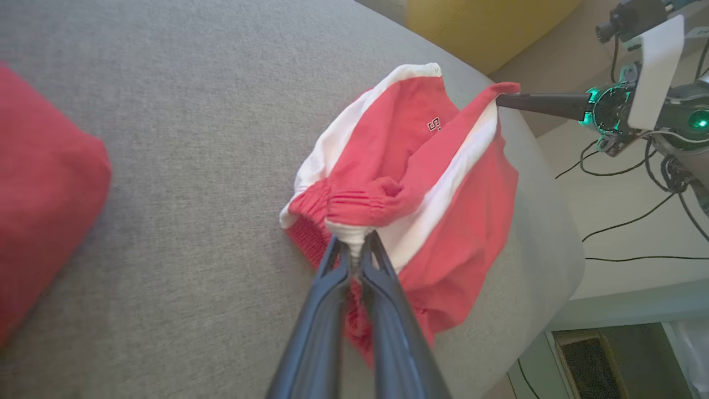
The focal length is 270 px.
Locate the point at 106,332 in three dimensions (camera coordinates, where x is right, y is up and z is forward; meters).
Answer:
(-0.097, -0.047, 0.101)

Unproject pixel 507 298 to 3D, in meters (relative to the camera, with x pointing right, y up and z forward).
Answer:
(0.168, -0.097, 0.298)

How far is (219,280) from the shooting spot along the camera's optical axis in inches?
5.13

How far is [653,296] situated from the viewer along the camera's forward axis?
64.6 cm

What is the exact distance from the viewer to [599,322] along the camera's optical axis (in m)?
0.637

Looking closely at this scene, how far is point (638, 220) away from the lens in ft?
2.451

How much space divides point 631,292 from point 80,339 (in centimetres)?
111.2

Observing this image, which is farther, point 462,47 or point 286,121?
point 462,47

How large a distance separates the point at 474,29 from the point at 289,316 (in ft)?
2.400

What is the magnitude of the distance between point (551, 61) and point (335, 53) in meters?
0.726

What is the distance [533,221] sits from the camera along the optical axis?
1.331 feet

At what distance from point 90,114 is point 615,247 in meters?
1.134

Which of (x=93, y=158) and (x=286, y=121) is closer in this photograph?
(x=93, y=158)

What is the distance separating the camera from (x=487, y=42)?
0.654m

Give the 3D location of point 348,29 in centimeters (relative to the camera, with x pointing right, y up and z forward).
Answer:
(-0.7, 20.0, 29.4)

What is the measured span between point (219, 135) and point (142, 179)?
47 millimetres

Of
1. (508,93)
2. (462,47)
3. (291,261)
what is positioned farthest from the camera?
(462,47)

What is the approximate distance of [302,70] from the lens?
216 mm

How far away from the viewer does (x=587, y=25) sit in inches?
24.60

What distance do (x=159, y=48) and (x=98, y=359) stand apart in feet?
0.530

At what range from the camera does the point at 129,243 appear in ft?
0.373

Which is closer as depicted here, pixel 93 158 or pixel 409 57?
pixel 93 158

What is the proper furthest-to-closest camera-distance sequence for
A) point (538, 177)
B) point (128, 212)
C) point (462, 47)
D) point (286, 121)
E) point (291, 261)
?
point (462, 47)
point (538, 177)
point (286, 121)
point (291, 261)
point (128, 212)
